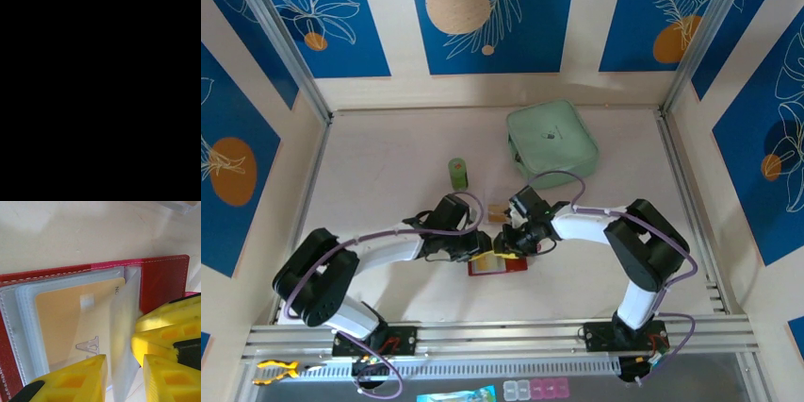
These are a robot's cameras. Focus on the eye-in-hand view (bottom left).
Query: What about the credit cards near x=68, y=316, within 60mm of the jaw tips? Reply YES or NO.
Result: YES.
